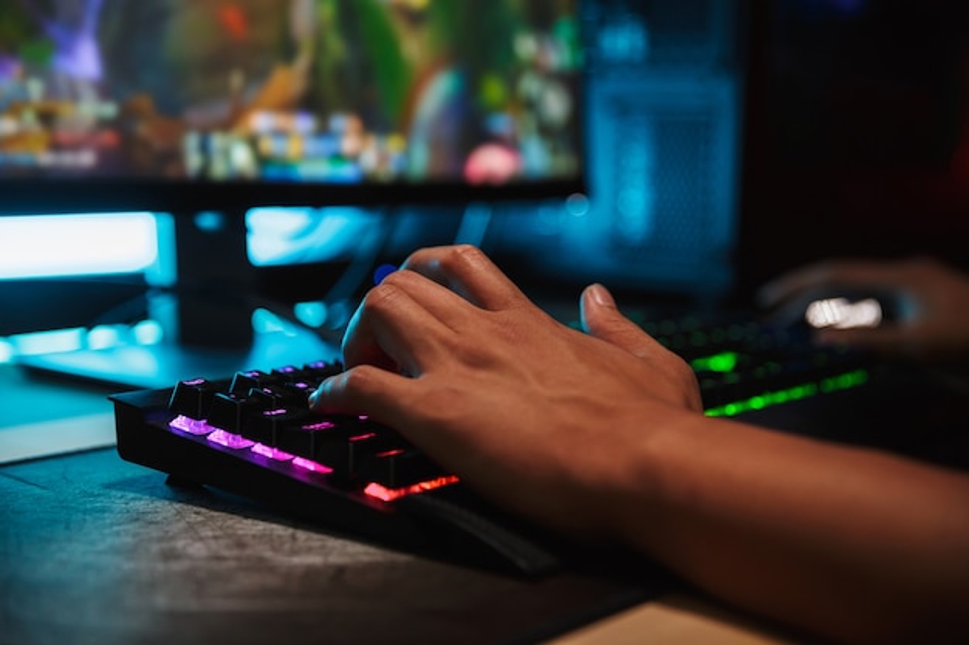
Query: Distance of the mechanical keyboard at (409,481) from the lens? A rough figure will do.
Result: about 72 cm
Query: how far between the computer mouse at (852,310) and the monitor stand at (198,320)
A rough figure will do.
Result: about 55 cm
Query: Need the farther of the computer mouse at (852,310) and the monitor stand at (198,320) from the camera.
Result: the computer mouse
